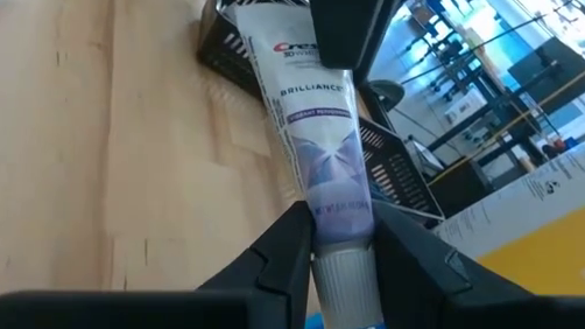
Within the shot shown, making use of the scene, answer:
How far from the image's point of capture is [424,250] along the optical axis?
0.243ft

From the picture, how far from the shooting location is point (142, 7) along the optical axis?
31.8cm

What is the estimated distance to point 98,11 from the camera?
0.28 meters

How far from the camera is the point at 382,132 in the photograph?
411mm

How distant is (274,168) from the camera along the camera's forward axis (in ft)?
1.04

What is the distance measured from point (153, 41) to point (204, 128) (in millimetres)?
86

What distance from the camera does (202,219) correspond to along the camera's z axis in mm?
232

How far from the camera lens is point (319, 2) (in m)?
0.10

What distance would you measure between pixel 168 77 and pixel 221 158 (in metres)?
0.08

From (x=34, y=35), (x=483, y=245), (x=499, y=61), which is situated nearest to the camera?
(x=34, y=35)

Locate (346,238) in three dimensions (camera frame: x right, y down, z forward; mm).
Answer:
(13, 18, 91)

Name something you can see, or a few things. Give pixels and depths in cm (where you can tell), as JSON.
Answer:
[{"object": "black basket", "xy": [233, 34]}, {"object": "toothpaste tube", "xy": [317, 139], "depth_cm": 9.9}]

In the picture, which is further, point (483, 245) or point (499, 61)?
point (499, 61)

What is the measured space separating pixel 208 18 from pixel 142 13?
0.05 meters

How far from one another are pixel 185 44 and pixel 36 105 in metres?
0.16

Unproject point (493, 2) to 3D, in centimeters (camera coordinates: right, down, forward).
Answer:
(212.4, -170.3, 380.3)

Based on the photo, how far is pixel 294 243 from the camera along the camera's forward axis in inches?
3.08

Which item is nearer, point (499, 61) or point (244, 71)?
point (244, 71)
